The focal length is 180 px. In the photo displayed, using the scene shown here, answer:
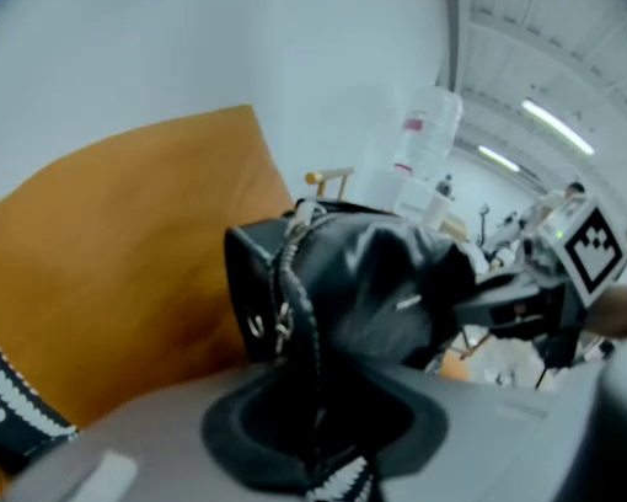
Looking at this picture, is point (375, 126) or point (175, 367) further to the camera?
point (375, 126)

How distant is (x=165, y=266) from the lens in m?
0.17

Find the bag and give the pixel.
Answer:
(354, 288)

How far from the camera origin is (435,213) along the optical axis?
48.7cm

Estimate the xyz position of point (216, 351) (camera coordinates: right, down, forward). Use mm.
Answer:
(-129, 131, 209)

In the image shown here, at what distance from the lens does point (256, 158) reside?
29.5cm

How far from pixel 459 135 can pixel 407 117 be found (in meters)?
5.08

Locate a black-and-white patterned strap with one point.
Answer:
(339,496)

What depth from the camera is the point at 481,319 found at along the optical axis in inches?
5.15

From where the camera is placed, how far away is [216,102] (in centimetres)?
26.3

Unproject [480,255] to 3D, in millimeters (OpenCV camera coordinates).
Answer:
(556, 6, 492)

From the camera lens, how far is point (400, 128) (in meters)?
0.81

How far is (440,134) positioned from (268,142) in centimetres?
78.6

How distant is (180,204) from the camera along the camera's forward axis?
0.19 meters

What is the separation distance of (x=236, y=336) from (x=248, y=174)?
244 millimetres

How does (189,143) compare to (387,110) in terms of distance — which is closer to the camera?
(189,143)

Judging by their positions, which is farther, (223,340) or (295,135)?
(295,135)

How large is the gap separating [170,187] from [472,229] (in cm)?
535.8

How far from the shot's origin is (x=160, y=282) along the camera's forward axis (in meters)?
0.17
